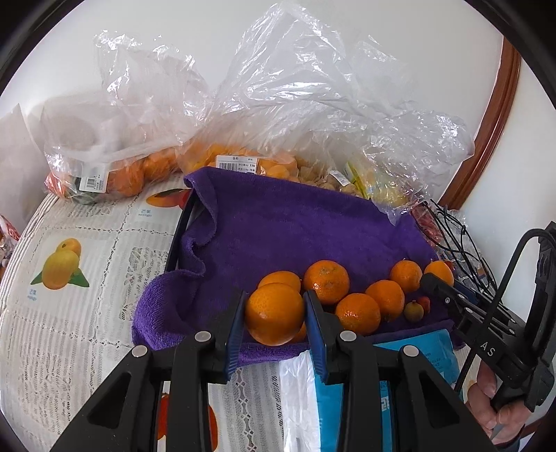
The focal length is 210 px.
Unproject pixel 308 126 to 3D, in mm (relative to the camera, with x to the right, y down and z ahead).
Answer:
(40, -137, 226)

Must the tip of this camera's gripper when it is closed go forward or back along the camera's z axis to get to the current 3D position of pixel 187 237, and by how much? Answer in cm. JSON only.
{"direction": "forward", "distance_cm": 4.1}

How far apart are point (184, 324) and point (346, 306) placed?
0.421 ft

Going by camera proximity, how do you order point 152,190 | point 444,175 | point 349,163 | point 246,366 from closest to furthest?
point 246,366, point 444,175, point 152,190, point 349,163

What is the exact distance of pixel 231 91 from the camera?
0.139 meters

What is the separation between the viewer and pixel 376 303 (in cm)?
16.7

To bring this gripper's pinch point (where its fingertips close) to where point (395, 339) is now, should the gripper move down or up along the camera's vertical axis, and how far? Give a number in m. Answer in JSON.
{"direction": "down", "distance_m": 0.041}

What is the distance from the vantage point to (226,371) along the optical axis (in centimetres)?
6.4

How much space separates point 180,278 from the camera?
0.150 m

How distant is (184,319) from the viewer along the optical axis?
14.3 cm

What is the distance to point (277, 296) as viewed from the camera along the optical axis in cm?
10.3

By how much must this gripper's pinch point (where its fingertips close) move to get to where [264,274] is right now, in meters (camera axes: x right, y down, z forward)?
(-0.009, -0.004, 0.073)

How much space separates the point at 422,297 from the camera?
0.219 m

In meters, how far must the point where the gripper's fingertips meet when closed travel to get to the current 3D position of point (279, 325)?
0.033

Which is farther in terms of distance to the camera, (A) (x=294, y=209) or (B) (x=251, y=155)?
(A) (x=294, y=209)

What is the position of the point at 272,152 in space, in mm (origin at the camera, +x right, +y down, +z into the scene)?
(-2, -111, 250)

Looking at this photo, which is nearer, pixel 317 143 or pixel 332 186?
pixel 317 143

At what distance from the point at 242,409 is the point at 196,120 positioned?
0.225 m

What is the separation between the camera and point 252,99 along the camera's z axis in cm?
13.2

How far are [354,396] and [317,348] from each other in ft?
0.107

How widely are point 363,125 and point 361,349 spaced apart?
245mm

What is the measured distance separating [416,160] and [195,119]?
23.1cm

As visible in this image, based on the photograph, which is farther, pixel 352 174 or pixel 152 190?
pixel 352 174

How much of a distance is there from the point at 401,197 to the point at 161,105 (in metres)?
0.279

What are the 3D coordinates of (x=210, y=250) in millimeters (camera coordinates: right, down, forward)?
(-62, 8, 203)

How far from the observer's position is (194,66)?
12.0cm

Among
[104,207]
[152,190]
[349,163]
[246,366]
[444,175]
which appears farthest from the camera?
[349,163]
